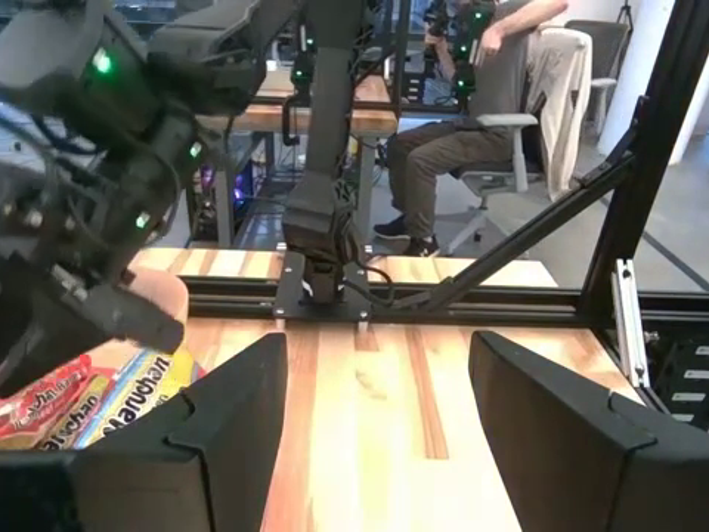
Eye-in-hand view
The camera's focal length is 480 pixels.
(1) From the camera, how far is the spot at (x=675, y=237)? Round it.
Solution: 114 inches
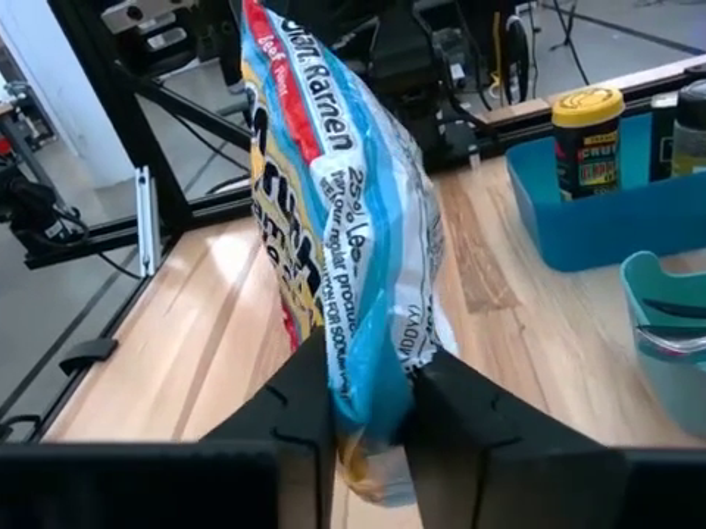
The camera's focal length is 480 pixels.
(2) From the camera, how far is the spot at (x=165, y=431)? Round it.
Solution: 14 inches
